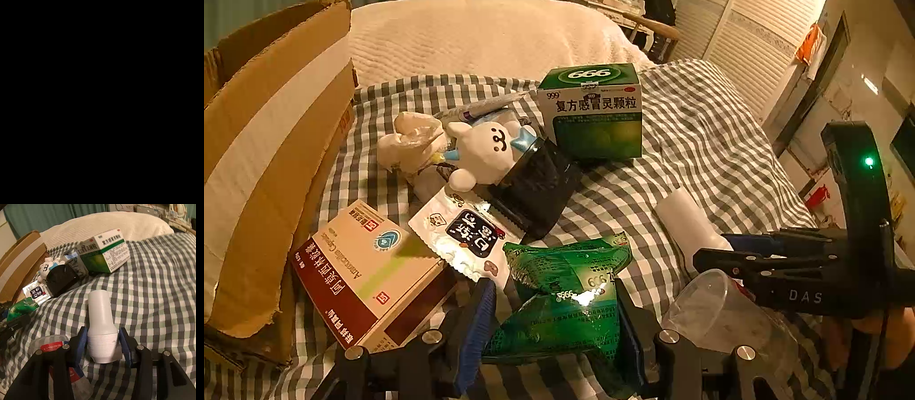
> Is distance camera to the white bottle @ (101, 323) smaller than 15 cm? Answer in JSON.
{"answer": true}
> How far away from the viewer does the spot at pixel (103, 296) sit, in cm? Answer in JSON.
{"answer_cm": 12.7}
> Distance of the bed @ (163, 294) from the lens, in cm? Answer in JSON.
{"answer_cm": 13.3}
> does the spot at pixel (51, 293) sit closer to the lens than the spot at pixel (176, 287) does
Answer in JSON.
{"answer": false}
> How far is the spot at pixel (124, 312) from me, looking through this camera, in cm? Answer in JSON.
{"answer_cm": 14.3}
> is the spot at pixel (82, 269) more distant from the lens than the spot at pixel (172, 300)
Answer in JSON.
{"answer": true}
